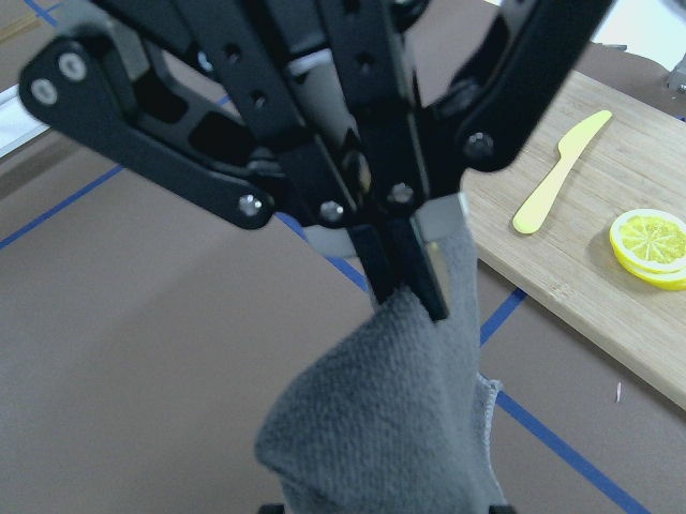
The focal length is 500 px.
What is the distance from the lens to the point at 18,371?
1.360 ft

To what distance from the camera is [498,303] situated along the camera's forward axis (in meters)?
0.399

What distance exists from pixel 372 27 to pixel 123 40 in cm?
5.4

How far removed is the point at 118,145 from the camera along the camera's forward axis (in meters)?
0.112

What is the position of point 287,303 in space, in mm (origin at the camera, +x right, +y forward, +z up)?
(-48, 420, -41)

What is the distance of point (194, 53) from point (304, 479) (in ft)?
0.326

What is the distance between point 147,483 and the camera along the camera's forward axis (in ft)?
1.156

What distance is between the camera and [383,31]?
0.087 m

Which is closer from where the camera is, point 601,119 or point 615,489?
point 615,489

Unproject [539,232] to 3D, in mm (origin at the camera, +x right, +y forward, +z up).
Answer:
(163, 414, 19)

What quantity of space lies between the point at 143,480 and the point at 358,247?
315 millimetres

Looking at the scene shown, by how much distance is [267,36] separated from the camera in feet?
0.305

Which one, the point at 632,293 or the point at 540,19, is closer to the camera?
the point at 540,19

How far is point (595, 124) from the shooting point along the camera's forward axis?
47.2 cm

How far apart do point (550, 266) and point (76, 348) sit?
399 mm

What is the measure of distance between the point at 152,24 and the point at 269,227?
1.232 ft

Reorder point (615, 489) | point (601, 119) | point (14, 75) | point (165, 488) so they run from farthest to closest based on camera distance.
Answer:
point (14, 75) → point (601, 119) → point (165, 488) → point (615, 489)

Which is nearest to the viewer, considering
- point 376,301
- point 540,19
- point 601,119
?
point 540,19

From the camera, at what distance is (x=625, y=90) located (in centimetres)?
51.4

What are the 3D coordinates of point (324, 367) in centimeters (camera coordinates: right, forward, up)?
(-0.5, 13.2, -3.0)

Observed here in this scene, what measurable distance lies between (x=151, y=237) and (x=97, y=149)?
0.388m

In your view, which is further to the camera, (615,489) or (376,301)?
(615,489)

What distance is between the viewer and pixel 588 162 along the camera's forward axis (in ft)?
1.476
